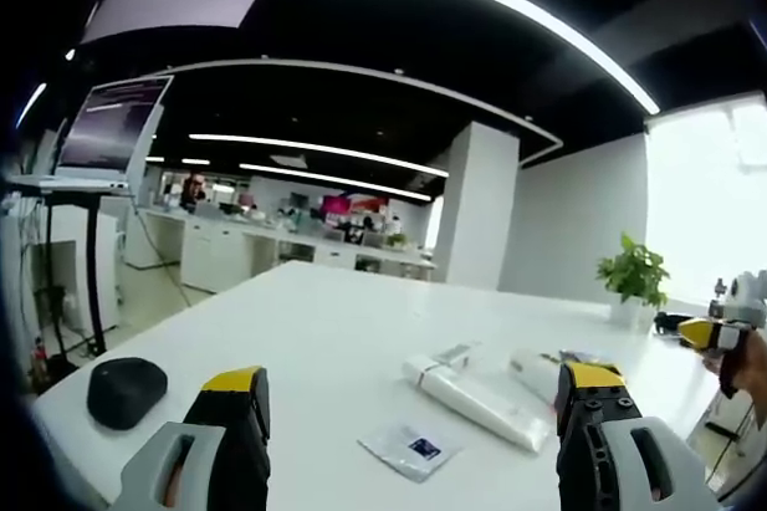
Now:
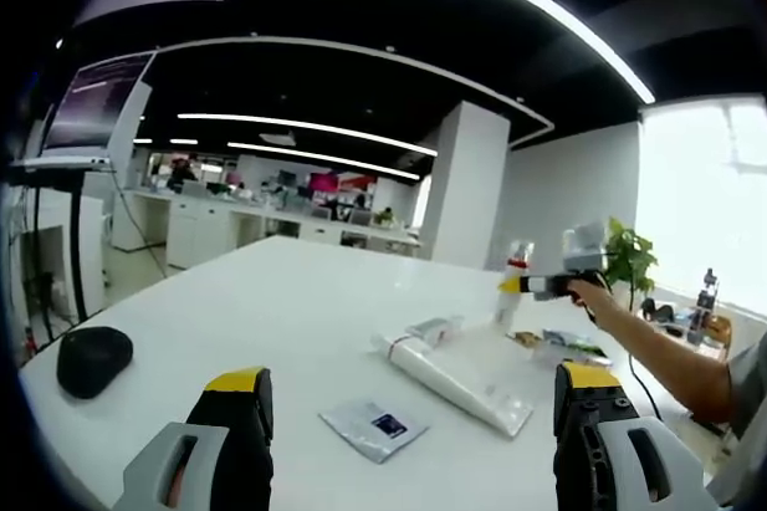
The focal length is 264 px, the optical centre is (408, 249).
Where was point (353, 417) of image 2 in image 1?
[390, 441]
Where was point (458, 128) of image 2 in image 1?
[468, 148]
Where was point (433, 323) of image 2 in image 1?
[457, 350]
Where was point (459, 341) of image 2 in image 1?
[482, 366]
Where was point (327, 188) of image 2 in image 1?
[340, 210]
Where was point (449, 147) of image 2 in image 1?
[460, 167]
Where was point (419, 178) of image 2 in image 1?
[430, 199]
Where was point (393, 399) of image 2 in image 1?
[426, 424]
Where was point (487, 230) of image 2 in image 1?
[500, 250]
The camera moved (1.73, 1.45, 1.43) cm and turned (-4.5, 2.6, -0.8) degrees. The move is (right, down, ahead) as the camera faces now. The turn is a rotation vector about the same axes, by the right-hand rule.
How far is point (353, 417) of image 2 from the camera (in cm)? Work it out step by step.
Same point in image 1: (390, 441)
Lens distortion: too large to triangulate
Depth by eye ≈ 16.3 cm
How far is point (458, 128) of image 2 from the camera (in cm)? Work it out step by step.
Same point in image 1: (468, 148)
Lens distortion: too large to triangulate
Depth by eye ≈ 288.0 cm
